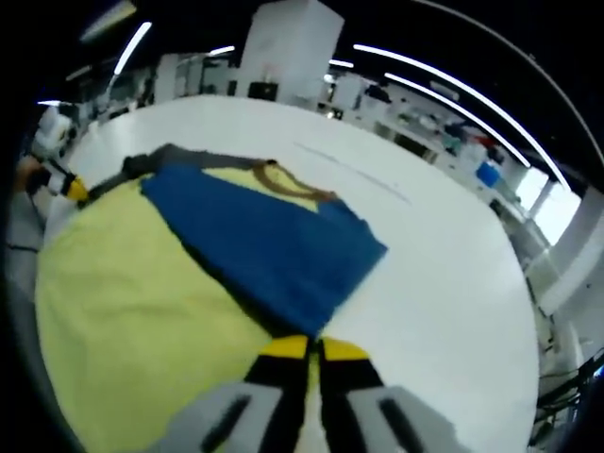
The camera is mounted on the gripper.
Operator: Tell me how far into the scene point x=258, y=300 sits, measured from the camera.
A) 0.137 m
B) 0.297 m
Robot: A
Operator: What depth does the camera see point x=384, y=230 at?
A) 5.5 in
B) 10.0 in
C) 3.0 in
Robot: B
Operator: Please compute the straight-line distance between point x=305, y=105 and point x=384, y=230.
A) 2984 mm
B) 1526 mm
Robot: A
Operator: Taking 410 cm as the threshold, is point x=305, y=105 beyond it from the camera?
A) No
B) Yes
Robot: A
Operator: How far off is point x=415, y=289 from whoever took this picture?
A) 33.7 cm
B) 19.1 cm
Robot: B
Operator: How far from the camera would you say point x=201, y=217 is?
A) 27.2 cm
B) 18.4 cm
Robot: B
